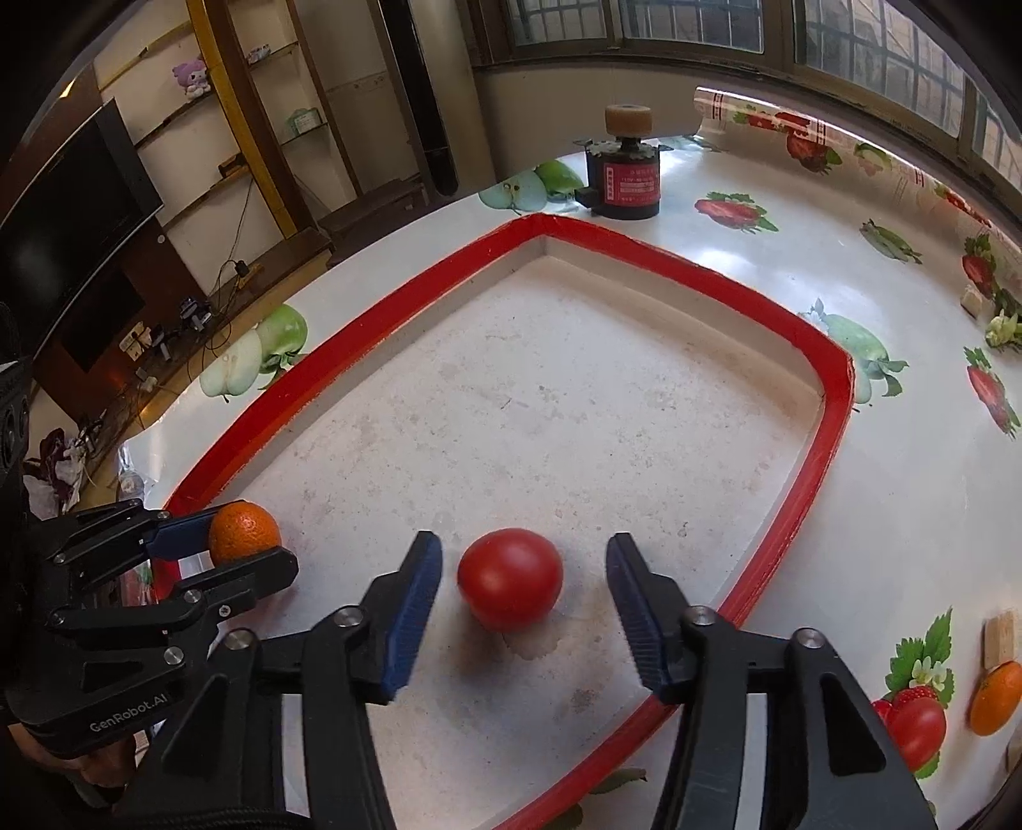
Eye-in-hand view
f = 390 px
* **true width of the tomato (centimetres):** 3.2
* **the red label distance from lens (centimetres):** 23.4
* **the red label @ [626, 181] → the tomato @ [511, 587] length (centimetres):** 27.5
